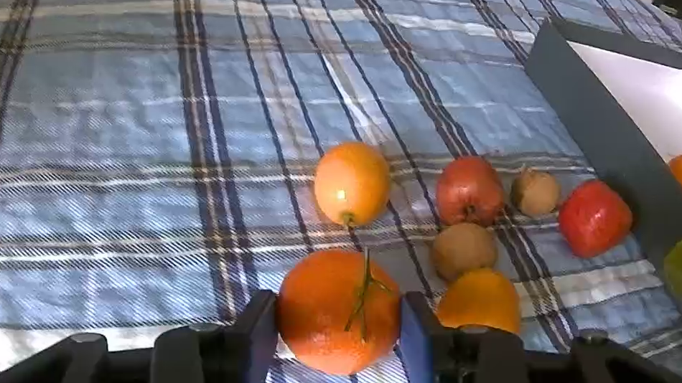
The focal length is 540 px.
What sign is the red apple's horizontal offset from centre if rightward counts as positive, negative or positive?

positive

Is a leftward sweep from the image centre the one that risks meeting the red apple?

no

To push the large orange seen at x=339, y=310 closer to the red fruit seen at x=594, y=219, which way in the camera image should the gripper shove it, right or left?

right

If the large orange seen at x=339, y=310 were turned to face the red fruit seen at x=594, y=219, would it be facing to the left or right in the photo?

right

